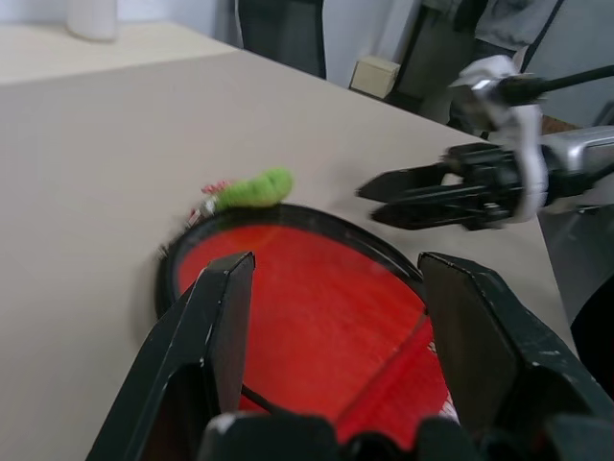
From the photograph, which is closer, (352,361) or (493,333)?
(493,333)

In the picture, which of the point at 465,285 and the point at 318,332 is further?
the point at 318,332

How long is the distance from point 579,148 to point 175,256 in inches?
12.07

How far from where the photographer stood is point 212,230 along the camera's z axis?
28.3 cm

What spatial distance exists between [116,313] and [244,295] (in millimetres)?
179

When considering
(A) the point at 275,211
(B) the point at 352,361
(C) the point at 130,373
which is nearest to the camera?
(C) the point at 130,373

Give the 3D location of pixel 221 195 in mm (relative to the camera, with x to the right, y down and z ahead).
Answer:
(-68, -31, 301)

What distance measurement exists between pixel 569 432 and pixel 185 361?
0.059 meters

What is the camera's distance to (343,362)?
0.220 m

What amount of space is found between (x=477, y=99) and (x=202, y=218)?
21.6cm

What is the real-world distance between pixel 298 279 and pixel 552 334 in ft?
0.692

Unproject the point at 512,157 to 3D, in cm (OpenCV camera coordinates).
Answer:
(15.2, -5.7, 27.4)

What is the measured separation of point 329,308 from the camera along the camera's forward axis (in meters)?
0.252

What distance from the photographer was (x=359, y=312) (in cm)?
25.4

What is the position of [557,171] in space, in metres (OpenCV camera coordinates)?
(0.192, -0.048, 0.283)

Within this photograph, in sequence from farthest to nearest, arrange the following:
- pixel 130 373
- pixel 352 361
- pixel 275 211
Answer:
pixel 275 211 > pixel 352 361 > pixel 130 373

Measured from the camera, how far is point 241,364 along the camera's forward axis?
81 millimetres

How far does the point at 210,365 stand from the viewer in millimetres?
61

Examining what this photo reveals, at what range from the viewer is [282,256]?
0.283 m

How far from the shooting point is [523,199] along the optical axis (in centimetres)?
27.5

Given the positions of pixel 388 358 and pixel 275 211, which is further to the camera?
pixel 275 211

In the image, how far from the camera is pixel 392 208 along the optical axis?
30.0 centimetres

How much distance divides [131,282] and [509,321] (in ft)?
0.793
